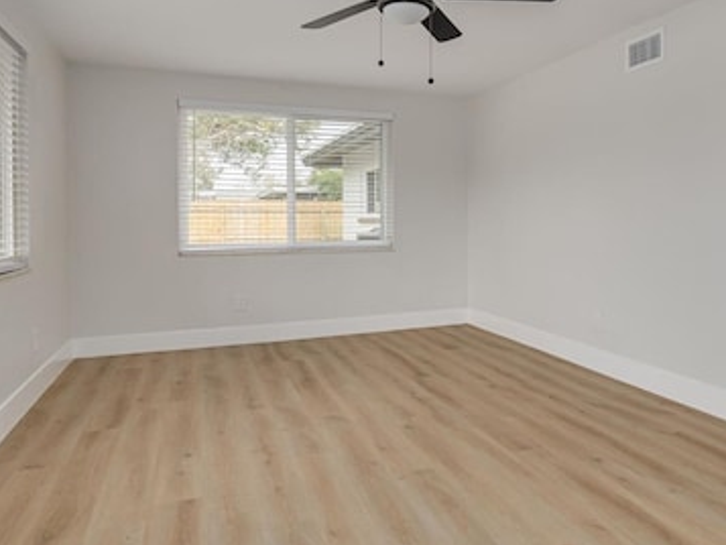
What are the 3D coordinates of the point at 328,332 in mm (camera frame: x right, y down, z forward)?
(-306, 547, 5165)

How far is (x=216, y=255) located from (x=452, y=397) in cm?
251

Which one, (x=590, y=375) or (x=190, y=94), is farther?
(x=190, y=94)

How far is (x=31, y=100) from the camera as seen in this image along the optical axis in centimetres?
343

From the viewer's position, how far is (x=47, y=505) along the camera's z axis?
2.27m

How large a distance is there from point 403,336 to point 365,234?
1.07 meters

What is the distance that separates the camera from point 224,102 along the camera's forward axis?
4697 millimetres

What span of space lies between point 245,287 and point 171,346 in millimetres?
770

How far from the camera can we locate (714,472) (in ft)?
7.62

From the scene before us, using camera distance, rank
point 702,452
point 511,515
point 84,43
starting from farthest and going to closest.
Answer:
point 84,43 → point 702,452 → point 511,515

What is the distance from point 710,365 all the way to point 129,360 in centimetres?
409

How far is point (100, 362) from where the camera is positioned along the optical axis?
4386mm

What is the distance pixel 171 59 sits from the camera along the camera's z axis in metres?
4.22

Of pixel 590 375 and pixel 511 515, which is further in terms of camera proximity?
pixel 590 375

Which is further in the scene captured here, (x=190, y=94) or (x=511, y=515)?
(x=190, y=94)

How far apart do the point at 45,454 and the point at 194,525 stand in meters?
1.11

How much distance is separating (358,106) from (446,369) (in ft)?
8.68

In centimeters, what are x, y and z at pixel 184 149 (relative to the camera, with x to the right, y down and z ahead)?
(-153, -108, 467)

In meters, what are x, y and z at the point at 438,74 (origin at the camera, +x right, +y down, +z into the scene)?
(0.67, -1.75, 4.50)

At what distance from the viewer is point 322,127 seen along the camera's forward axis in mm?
5019

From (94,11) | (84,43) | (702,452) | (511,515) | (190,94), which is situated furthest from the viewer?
(190,94)

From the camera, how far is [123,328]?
4649 millimetres

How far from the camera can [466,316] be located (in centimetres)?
563
